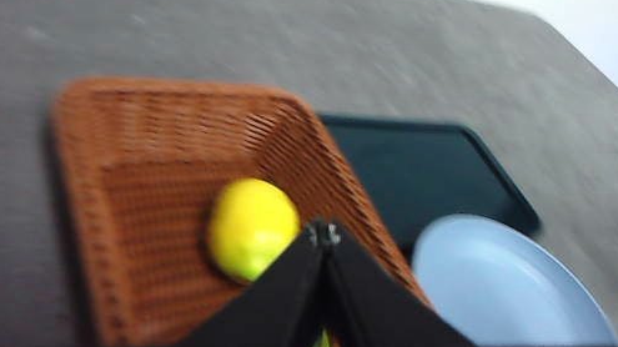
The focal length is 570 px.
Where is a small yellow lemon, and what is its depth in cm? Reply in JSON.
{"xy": [250, 226], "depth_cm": 34.7}
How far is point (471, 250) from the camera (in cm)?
50.8
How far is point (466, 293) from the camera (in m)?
0.474
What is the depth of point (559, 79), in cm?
96.6
